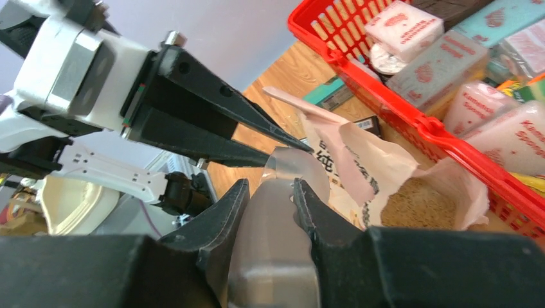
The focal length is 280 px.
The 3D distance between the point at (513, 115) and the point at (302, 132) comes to 39.5 cm.
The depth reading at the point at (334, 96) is 58.6 cm.
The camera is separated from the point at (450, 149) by 23.1 cm.
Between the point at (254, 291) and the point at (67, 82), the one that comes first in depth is the point at (254, 291).
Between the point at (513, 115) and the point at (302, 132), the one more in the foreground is the point at (513, 115).
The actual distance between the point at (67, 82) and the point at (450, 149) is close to 27.2 cm.
